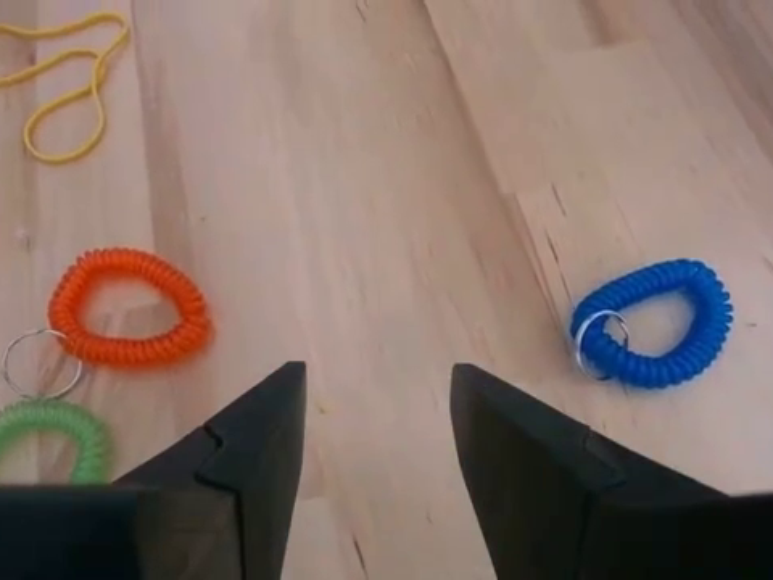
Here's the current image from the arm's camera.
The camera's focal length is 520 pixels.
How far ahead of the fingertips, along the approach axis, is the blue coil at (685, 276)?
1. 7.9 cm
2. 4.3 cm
1.

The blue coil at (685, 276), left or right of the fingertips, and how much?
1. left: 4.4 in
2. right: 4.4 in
2.

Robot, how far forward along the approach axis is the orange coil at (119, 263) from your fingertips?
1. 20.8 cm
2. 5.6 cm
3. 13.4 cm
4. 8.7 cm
4.

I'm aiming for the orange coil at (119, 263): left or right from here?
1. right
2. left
2.

